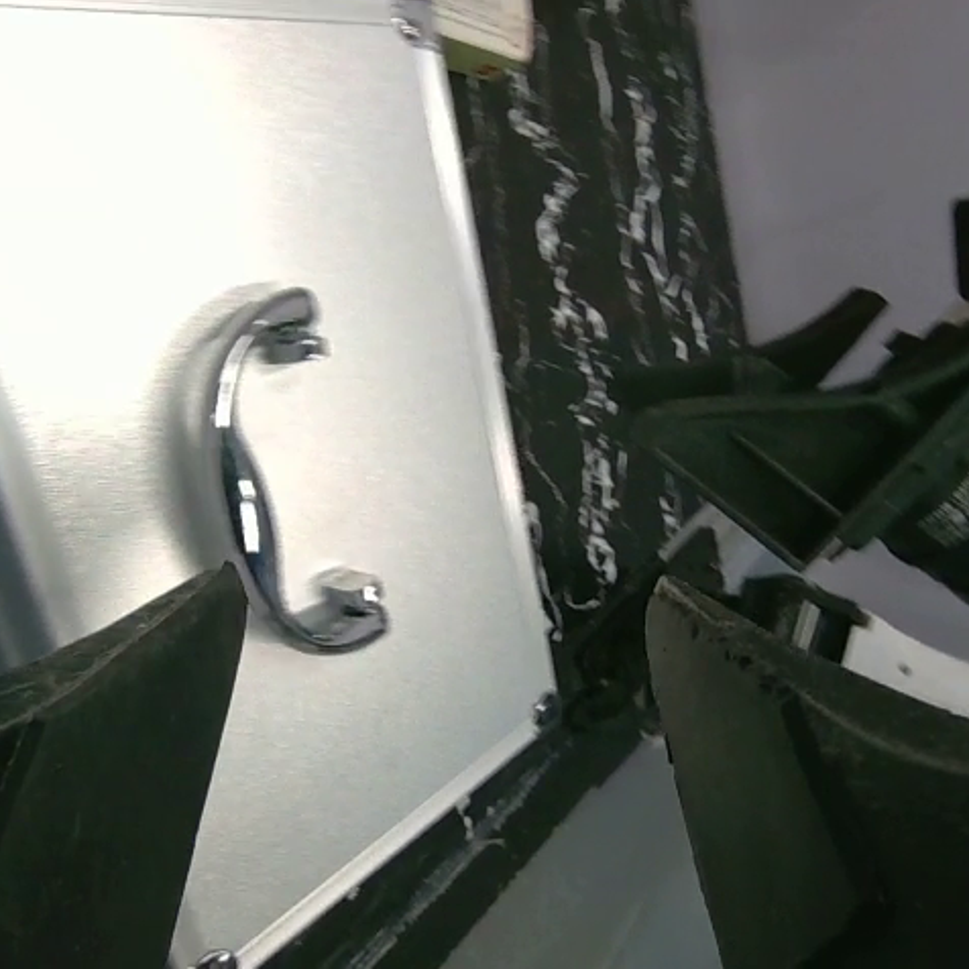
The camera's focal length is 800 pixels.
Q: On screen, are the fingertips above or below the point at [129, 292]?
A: Below
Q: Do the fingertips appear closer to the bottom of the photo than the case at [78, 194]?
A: Yes
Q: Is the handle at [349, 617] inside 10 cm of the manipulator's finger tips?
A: Yes
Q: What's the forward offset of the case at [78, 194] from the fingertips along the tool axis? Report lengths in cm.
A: Approximately 7.5 cm
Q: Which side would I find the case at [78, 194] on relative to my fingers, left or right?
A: Left
